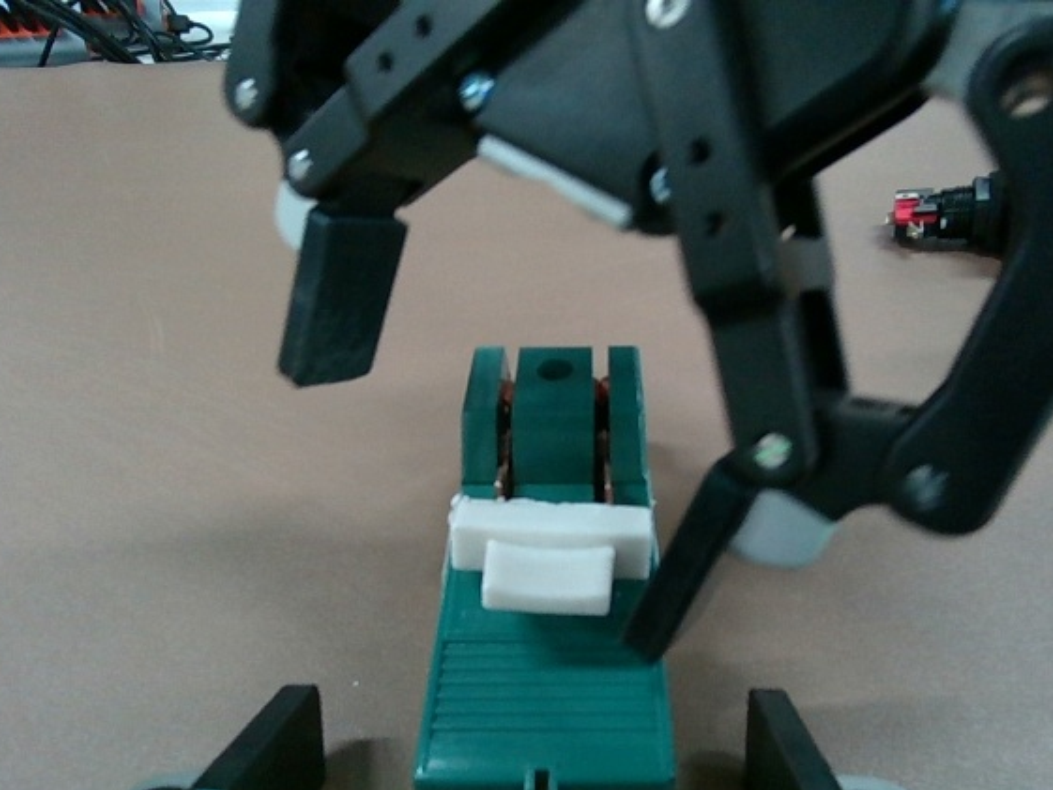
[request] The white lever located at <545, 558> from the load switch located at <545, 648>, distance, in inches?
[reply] 0.7
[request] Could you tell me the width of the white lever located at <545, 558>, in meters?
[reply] 0.012
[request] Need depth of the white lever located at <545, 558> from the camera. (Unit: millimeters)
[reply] 132
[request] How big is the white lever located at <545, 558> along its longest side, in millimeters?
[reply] 23
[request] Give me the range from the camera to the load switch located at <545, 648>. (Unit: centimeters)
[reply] 13.3
